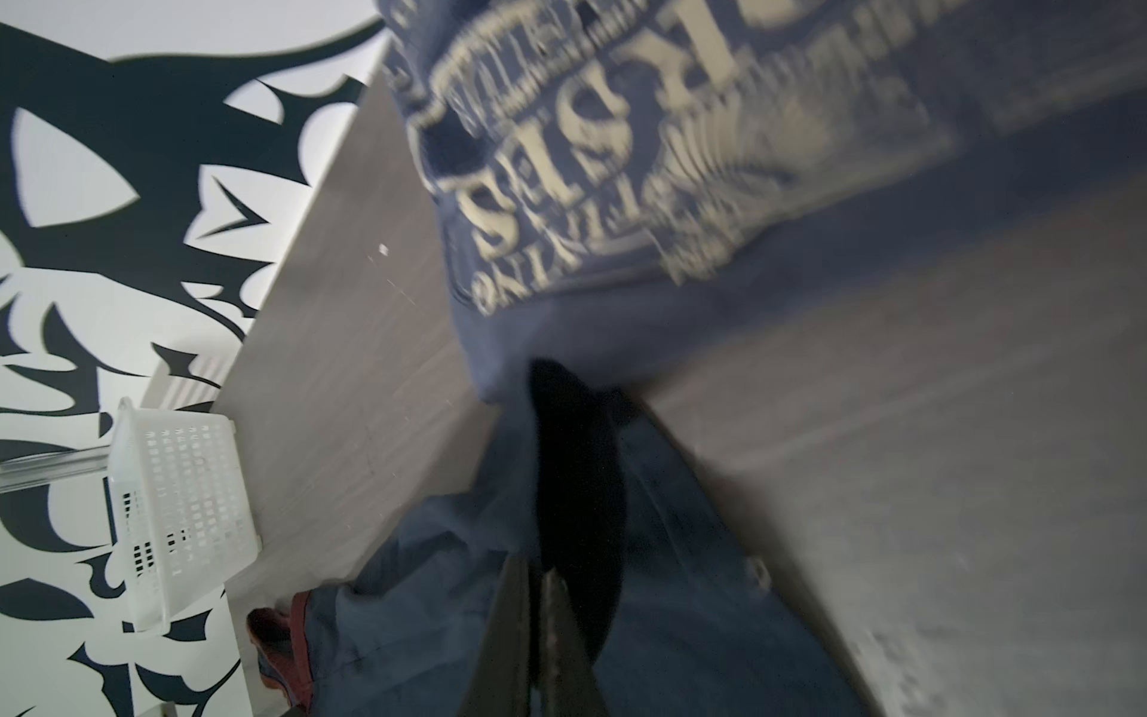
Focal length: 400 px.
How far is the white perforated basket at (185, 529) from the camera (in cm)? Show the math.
Physical size ≈ 21.9 cm
Opposite edges: (157, 410), (199, 597)
Size in the image = sqrt((199 - 157)^2 + (597 - 410)^2) = 192 px
Depth = focal length * physical size / size in the image = 400 * 21.9 / 192 = 45.6 cm
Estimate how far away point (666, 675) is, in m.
0.178
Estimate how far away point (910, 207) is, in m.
0.105
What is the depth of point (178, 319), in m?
0.481
